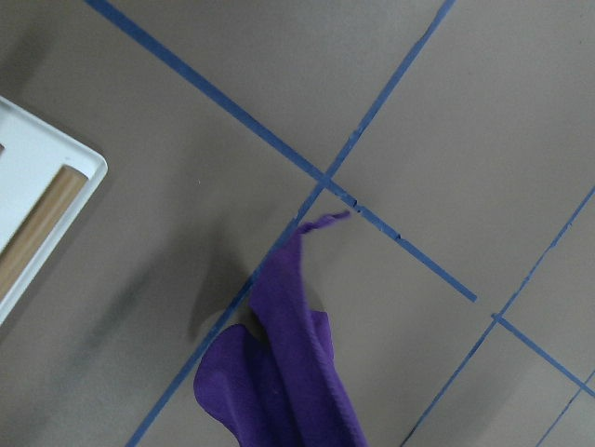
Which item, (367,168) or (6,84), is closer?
(6,84)

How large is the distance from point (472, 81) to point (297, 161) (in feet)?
0.729

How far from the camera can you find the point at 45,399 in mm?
385

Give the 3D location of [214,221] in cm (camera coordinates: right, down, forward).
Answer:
(-7.7, -0.4, 39.7)

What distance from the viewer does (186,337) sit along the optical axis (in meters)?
0.428

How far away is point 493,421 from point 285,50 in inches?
28.58

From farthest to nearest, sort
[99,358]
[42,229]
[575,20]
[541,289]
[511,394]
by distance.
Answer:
[511,394] > [541,289] > [575,20] > [99,358] > [42,229]

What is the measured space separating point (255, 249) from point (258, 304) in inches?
2.39

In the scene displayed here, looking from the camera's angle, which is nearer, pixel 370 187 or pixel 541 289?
pixel 370 187

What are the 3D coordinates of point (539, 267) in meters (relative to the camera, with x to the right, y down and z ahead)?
(0.367, 0.063, 0.657)

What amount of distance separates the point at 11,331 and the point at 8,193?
0.390ft

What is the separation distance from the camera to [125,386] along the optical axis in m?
0.416

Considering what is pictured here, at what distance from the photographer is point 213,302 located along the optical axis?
16.81 inches

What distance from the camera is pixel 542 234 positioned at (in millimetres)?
629

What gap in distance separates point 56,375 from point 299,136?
0.306m

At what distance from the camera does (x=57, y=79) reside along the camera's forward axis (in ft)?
1.005

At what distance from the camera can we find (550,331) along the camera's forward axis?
739mm

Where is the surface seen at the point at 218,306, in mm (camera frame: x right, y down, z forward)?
(-80, 80, 431)

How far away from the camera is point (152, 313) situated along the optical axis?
1.320ft

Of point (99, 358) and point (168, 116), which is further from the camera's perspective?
point (99, 358)

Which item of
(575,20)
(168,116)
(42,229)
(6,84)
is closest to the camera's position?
(42,229)

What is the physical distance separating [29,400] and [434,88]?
1.604ft

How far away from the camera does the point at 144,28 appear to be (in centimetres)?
31.9
